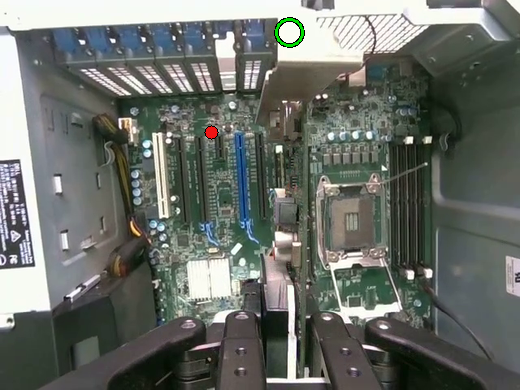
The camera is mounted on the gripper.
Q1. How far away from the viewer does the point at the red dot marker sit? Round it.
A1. Somewhere near 33 centimeters.

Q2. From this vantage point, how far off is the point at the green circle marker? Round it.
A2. Estimated at 8 centimeters.

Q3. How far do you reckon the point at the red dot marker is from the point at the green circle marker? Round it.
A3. They're about 26 centimeters apart.

